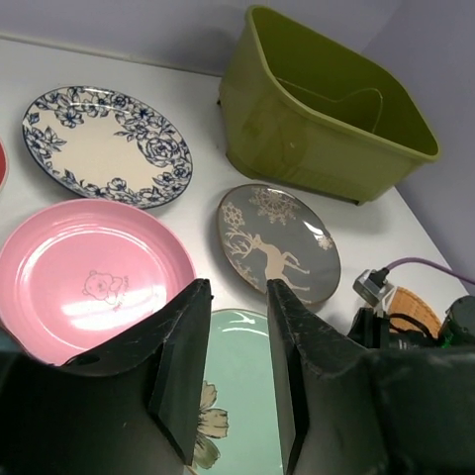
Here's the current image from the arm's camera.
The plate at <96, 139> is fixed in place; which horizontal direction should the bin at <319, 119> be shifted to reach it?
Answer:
left
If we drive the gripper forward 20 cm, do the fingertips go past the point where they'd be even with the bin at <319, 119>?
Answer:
no
